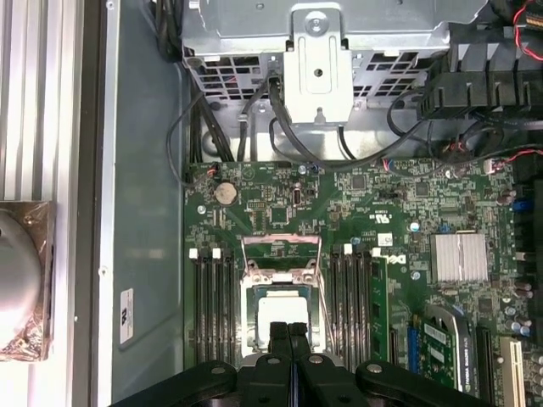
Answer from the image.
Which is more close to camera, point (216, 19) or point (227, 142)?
It looks like point (216, 19) is nearer.
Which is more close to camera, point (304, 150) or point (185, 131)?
It looks like point (304, 150) is nearer.
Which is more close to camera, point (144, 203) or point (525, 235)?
It looks like point (144, 203) is nearer.
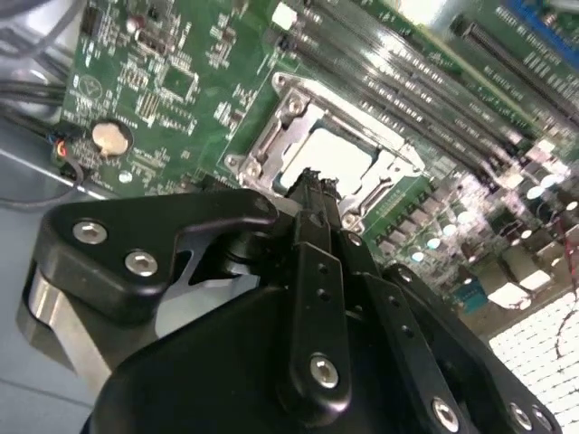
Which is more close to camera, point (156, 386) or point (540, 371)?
It looks like point (156, 386) is nearer.
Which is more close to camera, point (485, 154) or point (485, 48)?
It looks like point (485, 48) is nearer.
